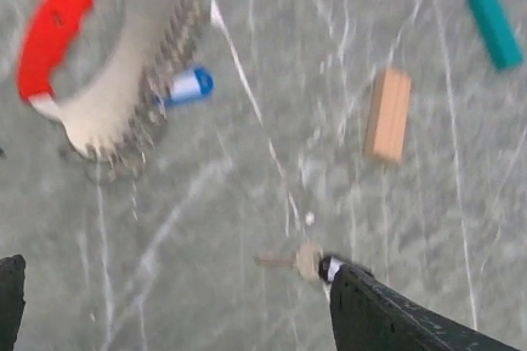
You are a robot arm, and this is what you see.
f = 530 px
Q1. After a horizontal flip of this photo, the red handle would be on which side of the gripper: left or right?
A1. right

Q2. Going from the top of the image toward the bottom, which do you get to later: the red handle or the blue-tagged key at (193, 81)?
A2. the blue-tagged key

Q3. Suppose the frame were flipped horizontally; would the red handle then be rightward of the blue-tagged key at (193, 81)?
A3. yes

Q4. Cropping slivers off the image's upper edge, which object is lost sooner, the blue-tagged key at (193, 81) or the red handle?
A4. the red handle

